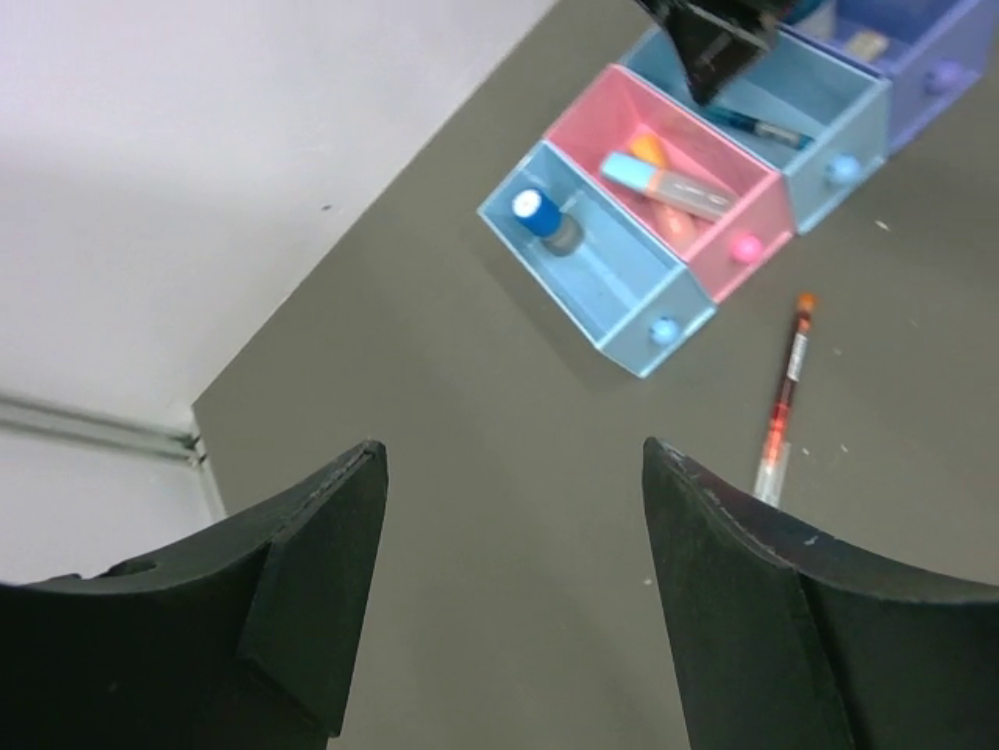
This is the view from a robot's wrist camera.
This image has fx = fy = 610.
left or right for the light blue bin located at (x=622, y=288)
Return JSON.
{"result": "right"}
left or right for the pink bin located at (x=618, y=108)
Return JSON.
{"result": "right"}
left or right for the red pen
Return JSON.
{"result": "right"}
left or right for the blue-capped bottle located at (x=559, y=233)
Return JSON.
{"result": "right"}
